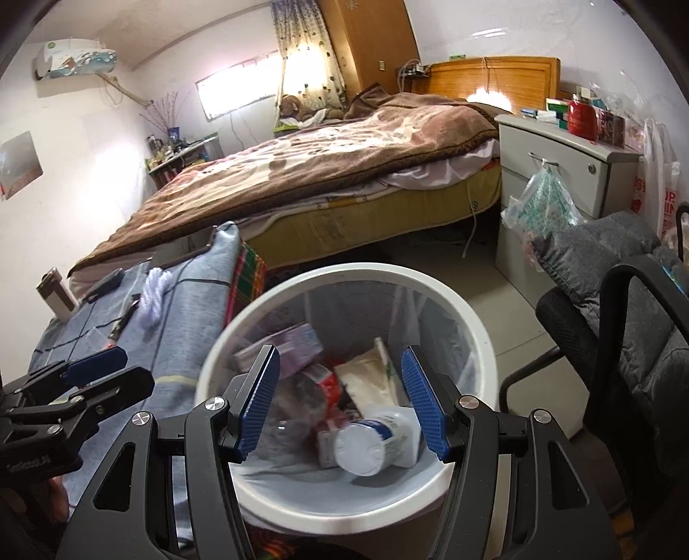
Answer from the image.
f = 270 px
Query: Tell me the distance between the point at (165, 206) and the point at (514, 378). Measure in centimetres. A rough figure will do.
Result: 149 cm.
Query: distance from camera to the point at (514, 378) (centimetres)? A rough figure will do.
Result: 45 cm.
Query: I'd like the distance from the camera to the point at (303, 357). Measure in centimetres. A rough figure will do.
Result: 23 cm.
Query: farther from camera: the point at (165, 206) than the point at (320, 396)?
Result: Yes.
